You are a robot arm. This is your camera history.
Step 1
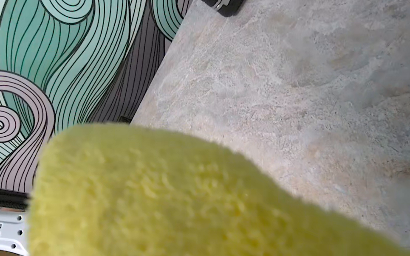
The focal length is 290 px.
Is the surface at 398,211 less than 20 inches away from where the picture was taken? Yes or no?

Yes

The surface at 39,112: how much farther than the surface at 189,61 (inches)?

Approx. 3.4 inches

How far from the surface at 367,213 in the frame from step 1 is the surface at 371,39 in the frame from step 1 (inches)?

Approx. 5.6 inches

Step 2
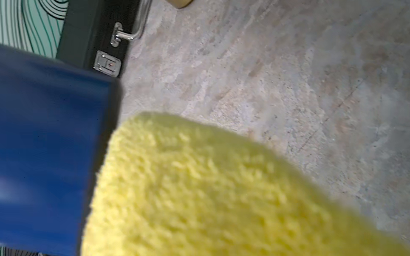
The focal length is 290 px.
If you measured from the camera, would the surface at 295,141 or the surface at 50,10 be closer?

The surface at 295,141

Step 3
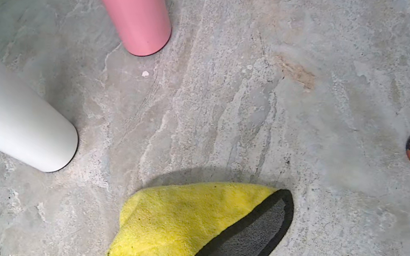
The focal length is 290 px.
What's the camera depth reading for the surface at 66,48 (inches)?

Approx. 15.1 inches

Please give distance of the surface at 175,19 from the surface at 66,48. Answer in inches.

Approx. 6.0 inches

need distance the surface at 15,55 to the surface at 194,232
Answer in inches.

Approx. 13.8 inches

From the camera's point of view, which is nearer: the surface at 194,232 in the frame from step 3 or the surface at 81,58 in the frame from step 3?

The surface at 194,232 in the frame from step 3

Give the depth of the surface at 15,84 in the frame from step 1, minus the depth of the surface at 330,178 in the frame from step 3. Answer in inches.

9.9 inches

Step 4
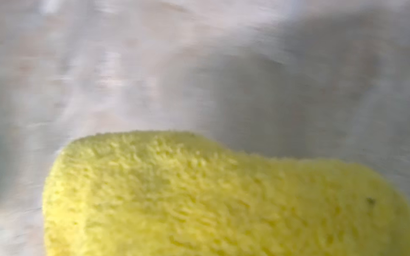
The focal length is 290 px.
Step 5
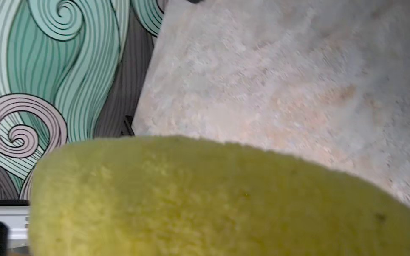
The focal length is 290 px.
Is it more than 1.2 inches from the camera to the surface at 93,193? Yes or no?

Yes

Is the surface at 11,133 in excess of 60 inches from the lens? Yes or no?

No

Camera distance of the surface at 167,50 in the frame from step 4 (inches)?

Approx. 7.5 inches

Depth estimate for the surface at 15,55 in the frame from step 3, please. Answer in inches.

Approx. 15.3 inches

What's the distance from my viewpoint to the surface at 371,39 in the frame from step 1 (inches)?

Approx. 11.3 inches

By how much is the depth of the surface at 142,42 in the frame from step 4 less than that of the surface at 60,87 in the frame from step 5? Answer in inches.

17.3 inches

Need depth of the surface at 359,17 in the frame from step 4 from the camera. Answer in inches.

Approx. 6.4 inches

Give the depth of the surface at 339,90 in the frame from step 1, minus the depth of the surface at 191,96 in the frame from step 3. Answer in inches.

-2.0 inches

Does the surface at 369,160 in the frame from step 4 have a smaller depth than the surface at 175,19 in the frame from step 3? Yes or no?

Yes

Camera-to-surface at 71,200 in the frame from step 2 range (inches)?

Approx. 2.7 inches

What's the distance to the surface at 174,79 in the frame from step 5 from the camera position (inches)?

Approx. 21.1 inches

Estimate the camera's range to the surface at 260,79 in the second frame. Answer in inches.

Approx. 11.4 inches

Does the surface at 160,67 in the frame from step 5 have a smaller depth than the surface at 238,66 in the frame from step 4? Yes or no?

No

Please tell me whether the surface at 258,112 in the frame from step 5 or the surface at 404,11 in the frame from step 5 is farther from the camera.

The surface at 258,112 in the frame from step 5

